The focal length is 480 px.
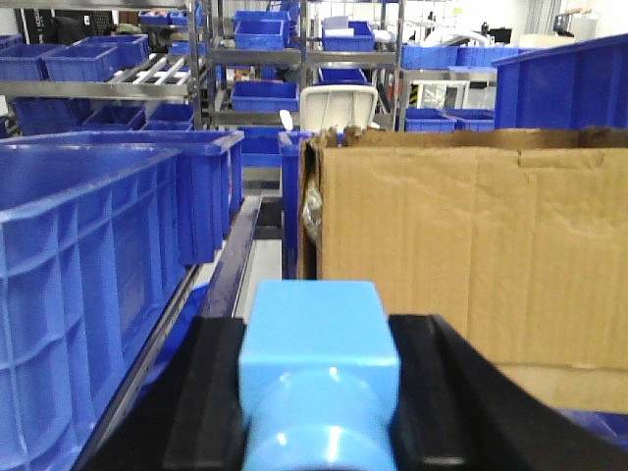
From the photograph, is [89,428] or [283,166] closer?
[89,428]

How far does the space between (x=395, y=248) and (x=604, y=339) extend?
0.164 metres

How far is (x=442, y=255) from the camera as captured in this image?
35.2 centimetres

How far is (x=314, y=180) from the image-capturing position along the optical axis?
363 mm

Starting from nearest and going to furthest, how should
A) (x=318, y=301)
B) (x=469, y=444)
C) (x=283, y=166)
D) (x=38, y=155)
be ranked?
(x=469, y=444) < (x=318, y=301) < (x=38, y=155) < (x=283, y=166)

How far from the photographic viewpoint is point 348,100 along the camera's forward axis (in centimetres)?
249.9

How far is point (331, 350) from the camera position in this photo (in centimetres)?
8.9

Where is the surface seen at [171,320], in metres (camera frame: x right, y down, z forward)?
(-0.160, 0.112, 0.545)

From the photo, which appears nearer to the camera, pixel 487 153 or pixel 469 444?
pixel 469 444

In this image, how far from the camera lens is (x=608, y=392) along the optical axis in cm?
36.4

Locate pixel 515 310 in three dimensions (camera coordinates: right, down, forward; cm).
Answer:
(14.6, 6.6, 35.6)

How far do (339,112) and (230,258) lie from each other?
6.457ft

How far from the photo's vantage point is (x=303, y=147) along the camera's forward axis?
362mm

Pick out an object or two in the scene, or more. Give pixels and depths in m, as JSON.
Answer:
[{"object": "cardboard box", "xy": [471, 246], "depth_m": 0.349}, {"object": "light blue block", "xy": [319, 318], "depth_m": 0.100}, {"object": "ribbed blue tub", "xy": [89, 255], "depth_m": 0.336}]

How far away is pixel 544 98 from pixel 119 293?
2.685ft

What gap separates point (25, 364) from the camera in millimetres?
265

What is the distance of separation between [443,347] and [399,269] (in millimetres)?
262

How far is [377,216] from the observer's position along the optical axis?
1.145 ft
